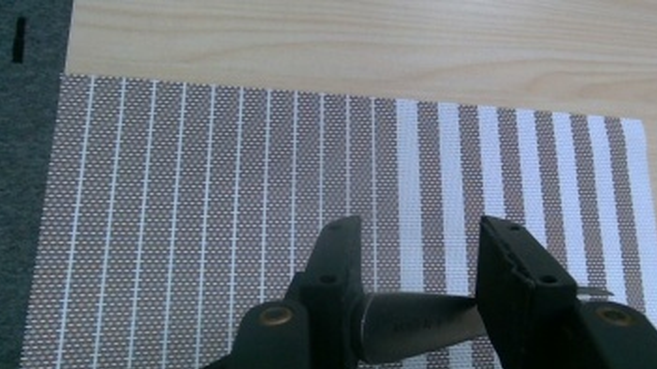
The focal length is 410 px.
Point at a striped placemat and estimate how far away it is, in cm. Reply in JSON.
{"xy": [204, 173], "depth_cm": 18.4}
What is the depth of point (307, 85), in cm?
20.2
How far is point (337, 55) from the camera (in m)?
0.21
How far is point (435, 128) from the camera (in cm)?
21.2
